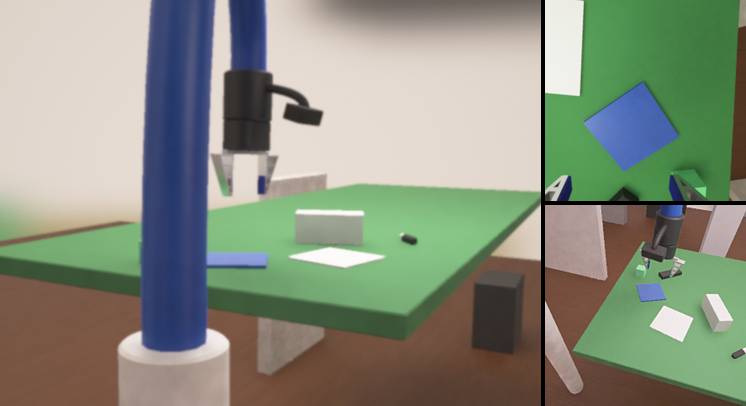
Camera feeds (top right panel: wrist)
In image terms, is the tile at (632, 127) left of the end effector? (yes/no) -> No
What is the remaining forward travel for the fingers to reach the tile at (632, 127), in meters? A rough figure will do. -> 0.09 m
